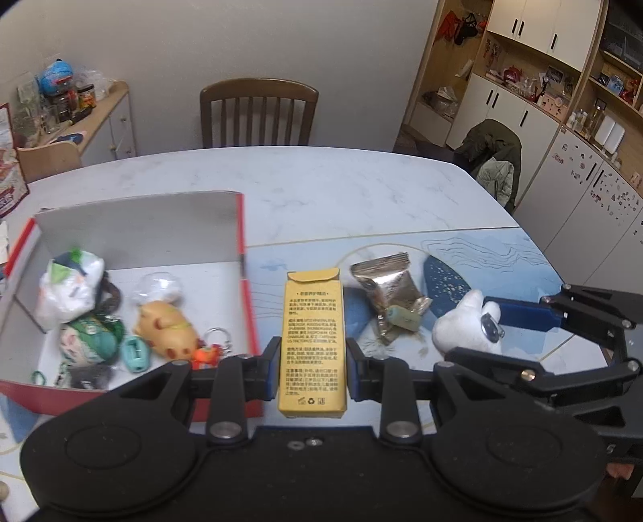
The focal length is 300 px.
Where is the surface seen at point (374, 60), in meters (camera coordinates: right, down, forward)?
(0.255, -0.922, 1.039)

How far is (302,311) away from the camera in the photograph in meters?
0.154

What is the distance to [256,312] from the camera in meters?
0.332

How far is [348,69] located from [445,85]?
2003 mm

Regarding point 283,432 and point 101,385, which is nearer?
point 283,432

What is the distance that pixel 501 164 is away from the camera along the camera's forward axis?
1.213 m

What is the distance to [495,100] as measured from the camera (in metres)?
1.774

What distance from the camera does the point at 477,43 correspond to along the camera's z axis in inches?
73.91

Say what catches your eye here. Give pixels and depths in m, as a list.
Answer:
- red box [207,288]: 0.339 m
- white bag [68,289]: 0.228 m
- wooden chair [257,113]: 1.030 m
- silver foil packet [388,287]: 0.336 m
- yellow carton [312,335]: 0.146 m

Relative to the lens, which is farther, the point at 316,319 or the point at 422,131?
the point at 422,131

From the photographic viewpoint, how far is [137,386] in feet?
0.239

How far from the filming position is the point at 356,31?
0.915 m

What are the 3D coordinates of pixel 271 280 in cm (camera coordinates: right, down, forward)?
(-5.4, 0.8, 36.6)

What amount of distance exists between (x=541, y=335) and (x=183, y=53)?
130.7 centimetres

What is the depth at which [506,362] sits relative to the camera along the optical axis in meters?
0.124

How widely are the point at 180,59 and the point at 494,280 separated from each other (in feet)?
3.889

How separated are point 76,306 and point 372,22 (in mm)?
1338

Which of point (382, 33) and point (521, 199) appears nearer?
point (382, 33)
